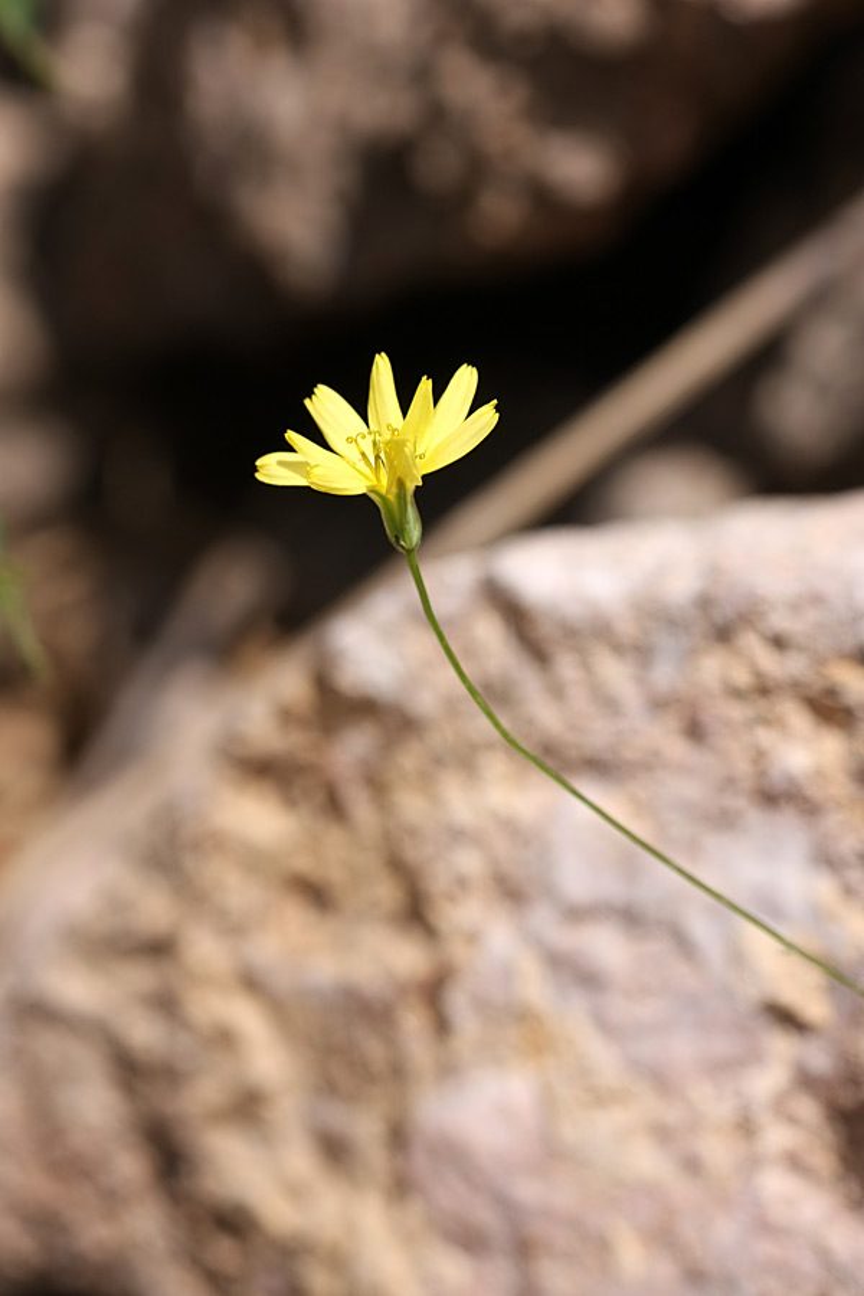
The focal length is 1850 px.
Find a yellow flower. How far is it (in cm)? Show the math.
Location: (385, 444)
Edges: (258, 478), (494, 412)
Apparent span = √((494 − 258)² + (478 − 412)²) = 245 px
True span ≈ 1.5 cm
Distance from the camera = focal length × true span ÷ apparent span = 1850 × 1.5 ÷ 245 = 11.3 cm
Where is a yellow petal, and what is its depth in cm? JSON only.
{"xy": [452, 406], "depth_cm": 11.4}
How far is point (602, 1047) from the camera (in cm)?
14.2
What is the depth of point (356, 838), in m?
0.160
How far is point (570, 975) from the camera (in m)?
0.144
